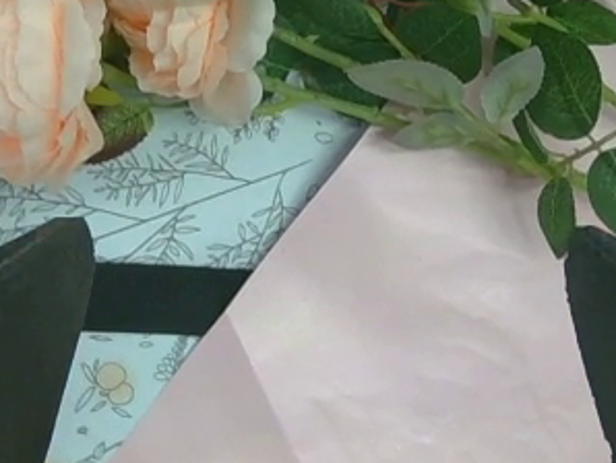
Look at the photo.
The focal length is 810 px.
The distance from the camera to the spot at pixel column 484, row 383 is 0.332m.
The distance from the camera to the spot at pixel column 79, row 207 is 0.284m.
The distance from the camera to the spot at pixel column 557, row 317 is 0.336m.
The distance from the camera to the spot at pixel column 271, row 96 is 0.290m.
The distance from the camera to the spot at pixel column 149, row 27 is 0.231m.
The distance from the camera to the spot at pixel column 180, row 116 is 0.288m.
